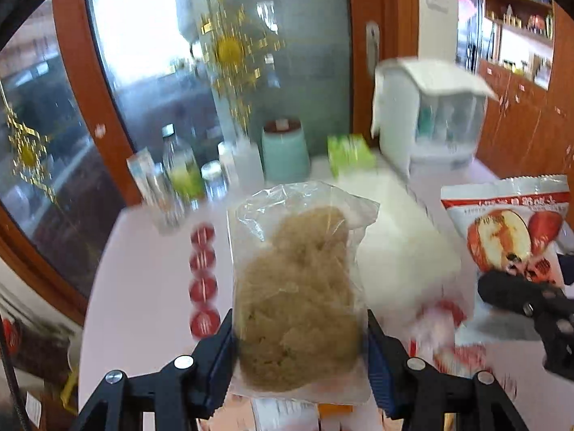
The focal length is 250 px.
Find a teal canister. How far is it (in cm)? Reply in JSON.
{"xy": [284, 152], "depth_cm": 53.3}
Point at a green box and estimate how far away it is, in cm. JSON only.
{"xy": [349, 154], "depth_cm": 54.5}
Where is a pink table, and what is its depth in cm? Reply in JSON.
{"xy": [144, 298], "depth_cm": 43.3}
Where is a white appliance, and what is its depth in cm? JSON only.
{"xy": [432, 111], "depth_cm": 44.9}
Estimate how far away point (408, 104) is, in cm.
42.3
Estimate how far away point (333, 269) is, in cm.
11.3
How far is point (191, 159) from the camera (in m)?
0.514
